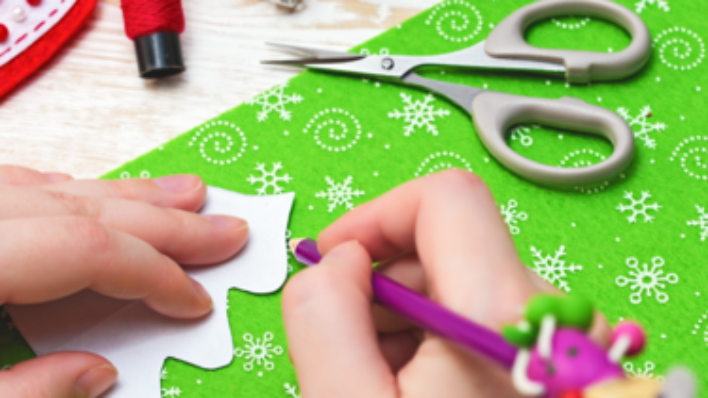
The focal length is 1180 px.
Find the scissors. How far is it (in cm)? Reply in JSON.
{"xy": [516, 106], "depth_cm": 35.8}
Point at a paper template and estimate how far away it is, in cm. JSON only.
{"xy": [157, 331], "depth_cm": 34.1}
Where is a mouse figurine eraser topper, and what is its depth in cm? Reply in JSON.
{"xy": [597, 383], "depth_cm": 22.8}
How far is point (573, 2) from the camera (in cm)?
37.7
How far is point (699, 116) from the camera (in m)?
0.366
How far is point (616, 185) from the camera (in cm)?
35.5
